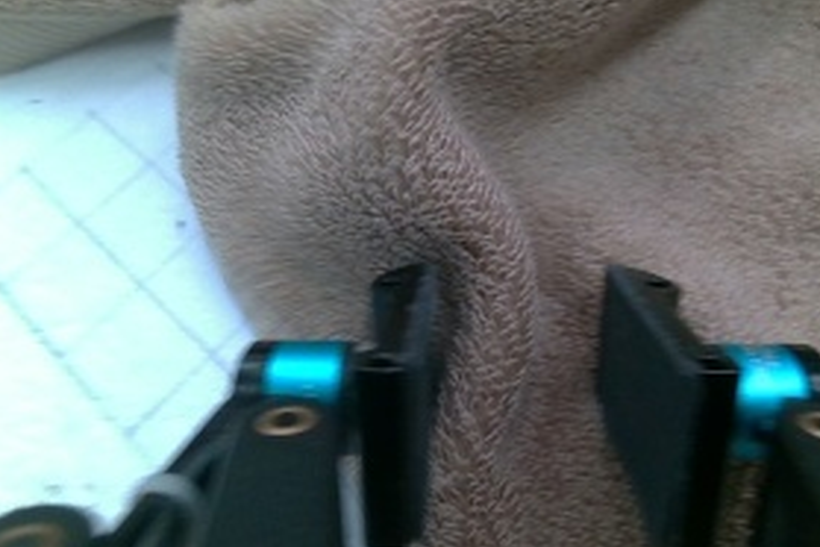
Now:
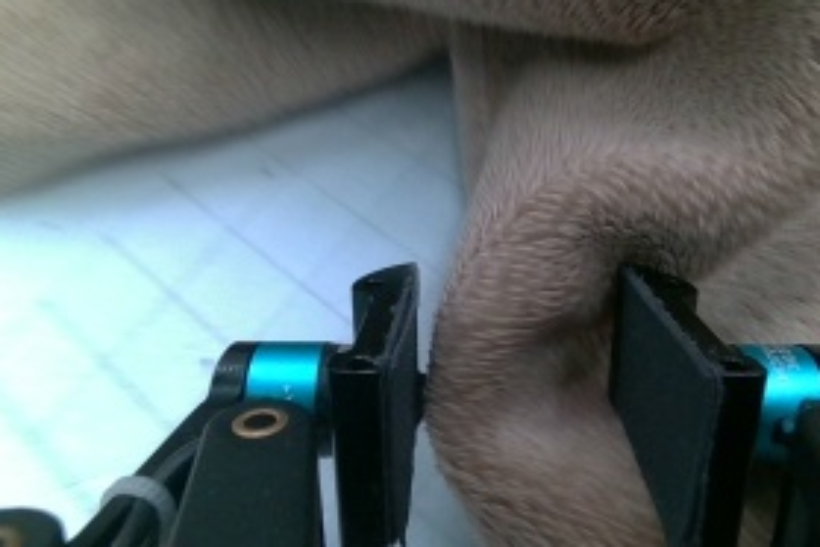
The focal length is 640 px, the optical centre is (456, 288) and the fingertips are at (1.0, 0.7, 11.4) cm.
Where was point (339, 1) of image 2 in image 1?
out of view
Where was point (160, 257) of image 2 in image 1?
[141, 130]
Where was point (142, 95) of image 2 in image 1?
out of view
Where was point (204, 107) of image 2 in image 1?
out of view
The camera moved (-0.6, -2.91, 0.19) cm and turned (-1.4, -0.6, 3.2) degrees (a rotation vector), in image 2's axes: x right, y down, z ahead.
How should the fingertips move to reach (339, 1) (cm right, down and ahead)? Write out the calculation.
In image 1: out of view, so can't triangulate
Depth ≈ 15.2 cm
Right of the camera = (x - centre x) × depth / focal length = (339 - 456) × 15.2 / 640 = -2.8 cm
Down from the camera = (y - centre y) × depth / focal length = (1 - 288) × 15.2 / 640 = -6.8 cm
Offset = (right, down, depth) - fingertips = (-2.8, -6.8, 15.2) - (1.0, 0.7, 11.4) = (-3.8, -7.5, 3.8) cm
Between the fingers? no
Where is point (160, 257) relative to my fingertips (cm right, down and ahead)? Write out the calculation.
In image 1: (141, 130)
Lens distortion: small
Without the rotation = (141, 130) rotated by (1.4, 0.6, -3.2) degrees = (139, 132)
Shift in y = 132 - 257 = -125 px
Pixels from centre = 132 - 288 = -156 px
Depth = (focal length × move down - pixels from centre × move ahead) / shift = (640 × (-2.91) - (-156) × 0.19) / (-125) = (-1862.4 - (-29.64)) / (-125) = -1832.76 / (-125) = 14.7 cm
Right of the camera = (x - centre x) × depth / focal length = (160 - 456) × 14.7 / 640 = -6.8 cm
Down from the camera = (y - centre y) × depth / focal length = (257 - 288) × 14.7 / 640 = -0.7 cm
Offset = (right, down, depth) - fingertips = (-6.8, -0.7, 14.7) - (1.0, 0.7, 11.4) = (-7.8, -1.4, 3.3) cm
Between the fingers? no
